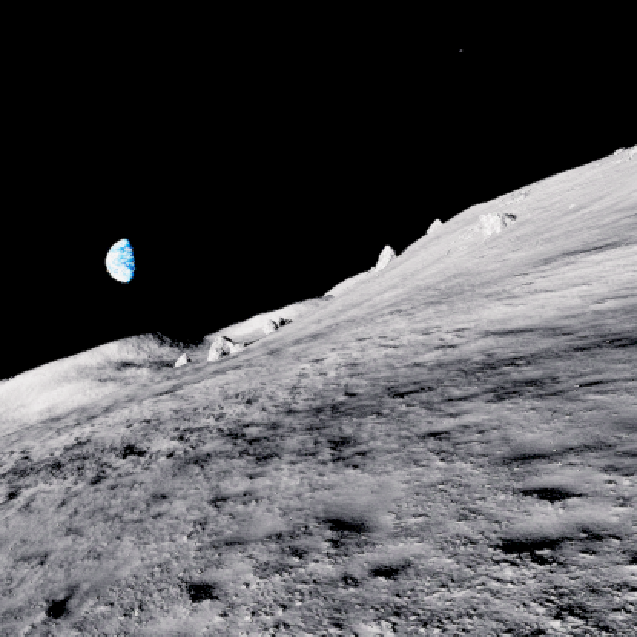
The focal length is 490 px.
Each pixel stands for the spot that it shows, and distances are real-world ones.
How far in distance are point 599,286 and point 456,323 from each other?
5.38 m

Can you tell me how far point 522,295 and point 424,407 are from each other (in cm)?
1375

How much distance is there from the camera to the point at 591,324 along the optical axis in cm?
1388

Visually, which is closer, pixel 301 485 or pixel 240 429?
pixel 301 485

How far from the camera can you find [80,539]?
9.17 m

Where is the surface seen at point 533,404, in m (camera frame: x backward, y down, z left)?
(-8.84, 1.51, -3.68)

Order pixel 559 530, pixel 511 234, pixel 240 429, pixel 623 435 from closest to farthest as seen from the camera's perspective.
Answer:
pixel 559 530 < pixel 623 435 < pixel 240 429 < pixel 511 234

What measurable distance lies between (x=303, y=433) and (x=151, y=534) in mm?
4745

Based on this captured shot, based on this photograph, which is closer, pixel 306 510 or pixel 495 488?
pixel 495 488

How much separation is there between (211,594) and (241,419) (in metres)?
11.7

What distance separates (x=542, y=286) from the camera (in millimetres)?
23072

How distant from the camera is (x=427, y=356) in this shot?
17233 millimetres

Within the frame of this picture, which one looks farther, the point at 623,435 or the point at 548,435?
the point at 548,435

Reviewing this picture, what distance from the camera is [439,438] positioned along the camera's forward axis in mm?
8584

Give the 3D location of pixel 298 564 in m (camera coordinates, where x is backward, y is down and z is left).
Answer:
(-5.66, 2.87, 0.25)

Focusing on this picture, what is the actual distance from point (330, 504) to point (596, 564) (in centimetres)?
368

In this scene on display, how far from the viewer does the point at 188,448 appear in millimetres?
14960

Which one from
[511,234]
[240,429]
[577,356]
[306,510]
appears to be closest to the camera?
[306,510]

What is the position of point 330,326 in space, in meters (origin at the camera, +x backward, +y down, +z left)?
(-45.65, 0.81, -0.95)

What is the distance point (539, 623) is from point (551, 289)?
19.9 meters

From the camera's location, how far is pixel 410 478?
7.21 m

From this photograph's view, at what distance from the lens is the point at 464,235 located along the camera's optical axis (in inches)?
2351

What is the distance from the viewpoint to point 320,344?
33.0 metres
